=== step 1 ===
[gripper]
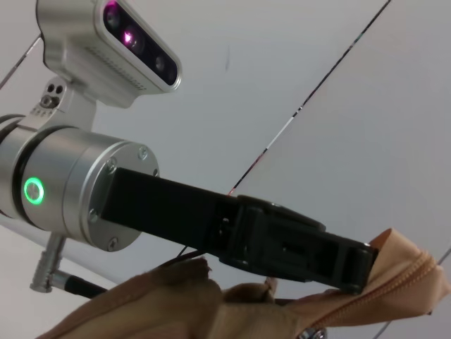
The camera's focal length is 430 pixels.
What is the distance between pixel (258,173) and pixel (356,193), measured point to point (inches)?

8.8 inches.

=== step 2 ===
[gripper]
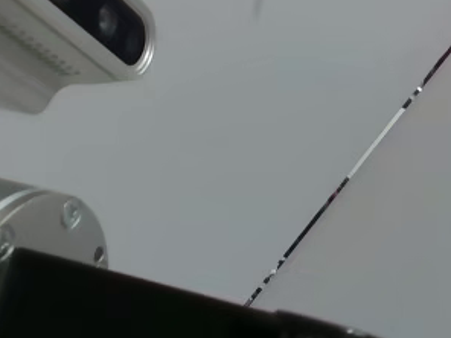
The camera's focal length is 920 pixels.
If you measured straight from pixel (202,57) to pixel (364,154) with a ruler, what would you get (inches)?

6.5 inches.

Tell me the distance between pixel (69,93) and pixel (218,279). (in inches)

7.9 inches.

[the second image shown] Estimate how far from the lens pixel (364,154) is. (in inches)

30.7 inches.

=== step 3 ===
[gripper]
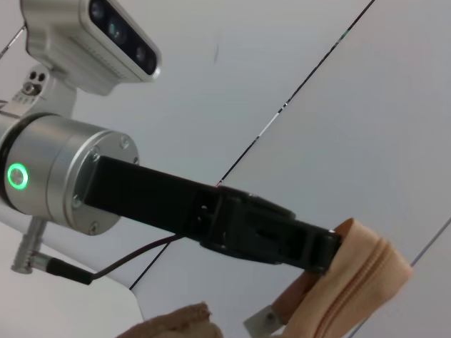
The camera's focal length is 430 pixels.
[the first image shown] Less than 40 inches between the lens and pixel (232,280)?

Yes.

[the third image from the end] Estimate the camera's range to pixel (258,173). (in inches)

30.4 inches.

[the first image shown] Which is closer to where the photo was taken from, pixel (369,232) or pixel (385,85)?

Pixel (369,232).

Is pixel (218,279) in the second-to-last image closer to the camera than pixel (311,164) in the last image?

No.

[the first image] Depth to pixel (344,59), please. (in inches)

29.9 inches.

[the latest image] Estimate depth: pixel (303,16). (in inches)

29.6 inches.

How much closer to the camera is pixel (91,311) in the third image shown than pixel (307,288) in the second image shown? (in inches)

4.2 inches.

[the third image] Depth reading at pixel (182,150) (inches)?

29.9 inches.

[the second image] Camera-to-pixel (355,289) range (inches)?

27.8 inches.

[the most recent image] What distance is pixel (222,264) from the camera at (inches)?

26.4 inches.

